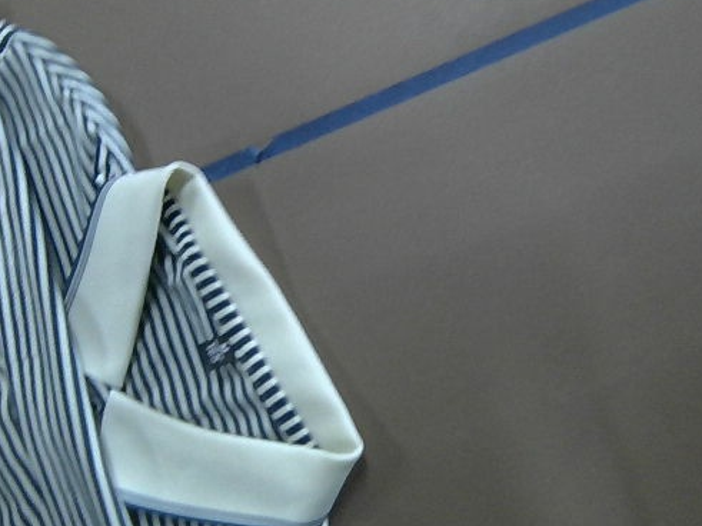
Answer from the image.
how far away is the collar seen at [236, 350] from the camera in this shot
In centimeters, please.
30.9 centimeters
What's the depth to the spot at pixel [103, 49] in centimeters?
35.4 centimeters
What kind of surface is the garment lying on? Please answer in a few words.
A plain, brownish-grey surface
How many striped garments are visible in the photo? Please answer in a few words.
One striped garment
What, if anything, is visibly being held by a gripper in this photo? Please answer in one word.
Nothing
